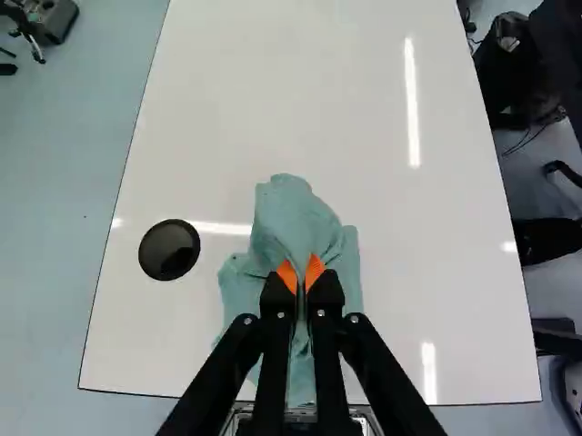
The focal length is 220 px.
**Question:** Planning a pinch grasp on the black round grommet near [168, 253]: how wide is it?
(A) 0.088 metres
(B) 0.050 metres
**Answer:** A

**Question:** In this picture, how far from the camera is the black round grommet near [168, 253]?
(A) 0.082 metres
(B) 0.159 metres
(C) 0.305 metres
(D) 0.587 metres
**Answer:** C

